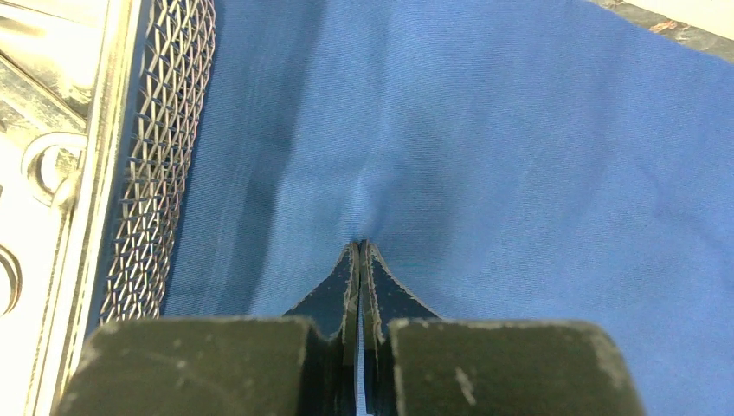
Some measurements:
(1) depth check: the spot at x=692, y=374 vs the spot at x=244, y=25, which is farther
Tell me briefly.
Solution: The spot at x=692, y=374.
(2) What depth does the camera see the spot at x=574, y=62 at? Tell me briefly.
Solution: I'd estimate 158 millimetres.
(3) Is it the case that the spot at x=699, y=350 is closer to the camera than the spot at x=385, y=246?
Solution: no
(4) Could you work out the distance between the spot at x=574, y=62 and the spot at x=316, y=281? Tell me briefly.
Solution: Looks like 142 millimetres.
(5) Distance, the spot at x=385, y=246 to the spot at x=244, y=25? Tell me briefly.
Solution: 101 millimetres or so.
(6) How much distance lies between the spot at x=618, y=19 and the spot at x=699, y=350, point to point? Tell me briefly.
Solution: ~161 millimetres
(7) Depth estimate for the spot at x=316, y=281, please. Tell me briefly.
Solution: 153 millimetres from the camera.
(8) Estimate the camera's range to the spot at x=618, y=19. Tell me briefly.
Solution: Somewhere near 158 millimetres.
